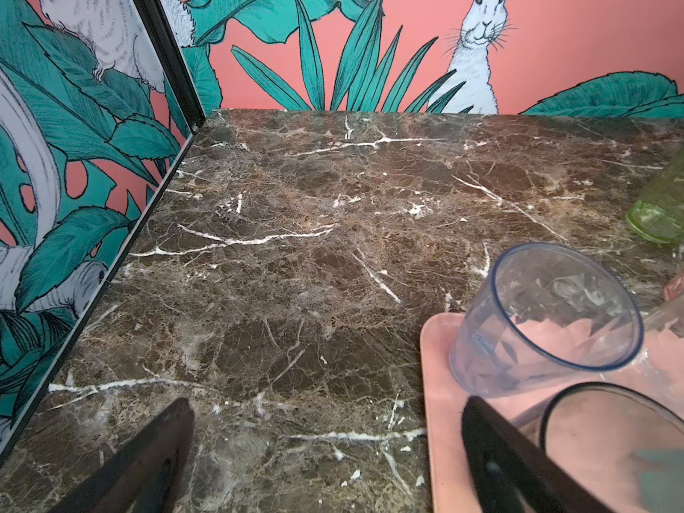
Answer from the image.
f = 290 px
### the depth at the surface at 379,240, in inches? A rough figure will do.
16

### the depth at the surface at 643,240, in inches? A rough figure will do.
16

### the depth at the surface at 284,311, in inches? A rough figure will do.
13

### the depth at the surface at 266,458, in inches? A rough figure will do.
10

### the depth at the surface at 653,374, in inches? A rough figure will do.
12

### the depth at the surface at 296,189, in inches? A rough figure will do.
18

